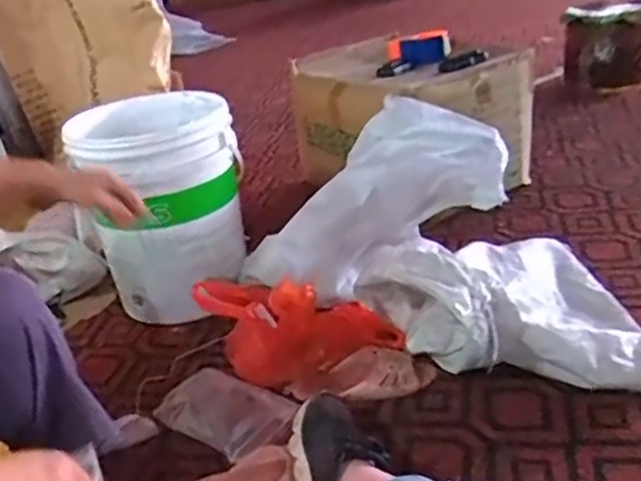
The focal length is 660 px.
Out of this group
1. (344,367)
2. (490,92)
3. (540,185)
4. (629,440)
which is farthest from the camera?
(540,185)

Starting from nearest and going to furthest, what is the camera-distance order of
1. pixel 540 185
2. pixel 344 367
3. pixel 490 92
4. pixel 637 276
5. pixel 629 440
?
pixel 629 440, pixel 344 367, pixel 637 276, pixel 490 92, pixel 540 185

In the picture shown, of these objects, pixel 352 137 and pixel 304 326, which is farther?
pixel 352 137

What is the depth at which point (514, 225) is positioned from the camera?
1.364 metres

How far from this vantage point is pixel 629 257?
3.916 ft

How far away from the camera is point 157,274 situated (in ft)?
3.837

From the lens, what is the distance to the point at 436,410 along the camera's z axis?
0.920m

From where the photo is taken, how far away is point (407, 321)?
3.482 feet

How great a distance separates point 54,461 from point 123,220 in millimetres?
444

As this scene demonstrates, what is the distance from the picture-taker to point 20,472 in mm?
505

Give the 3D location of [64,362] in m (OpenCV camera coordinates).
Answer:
(-0.273, 0.130, 0.699)

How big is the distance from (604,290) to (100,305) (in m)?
0.931

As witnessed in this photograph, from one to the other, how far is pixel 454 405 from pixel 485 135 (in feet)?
1.719

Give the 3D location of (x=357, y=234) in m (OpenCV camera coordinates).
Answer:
(0.063, -0.010, 1.104)

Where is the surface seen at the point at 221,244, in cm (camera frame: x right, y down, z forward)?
(-18.3, 0.8, 121.3)

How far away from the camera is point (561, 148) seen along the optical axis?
5.343 ft

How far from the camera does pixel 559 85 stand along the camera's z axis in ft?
7.097

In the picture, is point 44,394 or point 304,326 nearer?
point 44,394

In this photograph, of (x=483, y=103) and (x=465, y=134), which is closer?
(x=465, y=134)

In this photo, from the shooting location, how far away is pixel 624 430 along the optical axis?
0.838 m

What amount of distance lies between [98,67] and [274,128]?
73.4 centimetres

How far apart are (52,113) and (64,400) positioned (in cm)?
104.2

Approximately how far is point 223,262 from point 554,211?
70.4cm
